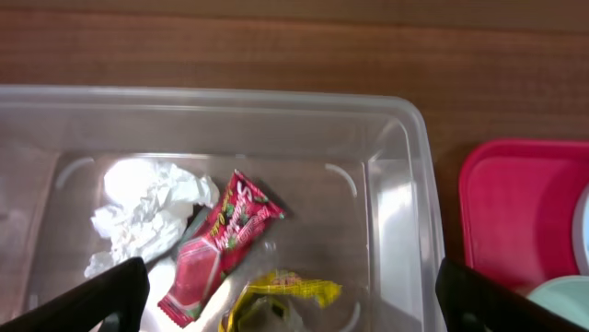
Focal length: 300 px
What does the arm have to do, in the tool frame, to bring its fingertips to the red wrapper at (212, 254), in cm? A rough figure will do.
left: 6, down: 9, forward: 10
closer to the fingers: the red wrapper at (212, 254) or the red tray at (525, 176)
red wrapper
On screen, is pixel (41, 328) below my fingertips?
yes
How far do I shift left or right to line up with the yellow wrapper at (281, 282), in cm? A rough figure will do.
left: 1
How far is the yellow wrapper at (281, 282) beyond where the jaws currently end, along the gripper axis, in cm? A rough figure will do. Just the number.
8
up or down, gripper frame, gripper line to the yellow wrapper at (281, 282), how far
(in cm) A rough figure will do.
down: 9
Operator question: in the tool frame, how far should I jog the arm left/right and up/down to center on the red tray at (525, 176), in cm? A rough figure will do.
right: 21, down: 6
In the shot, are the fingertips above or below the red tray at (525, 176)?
below
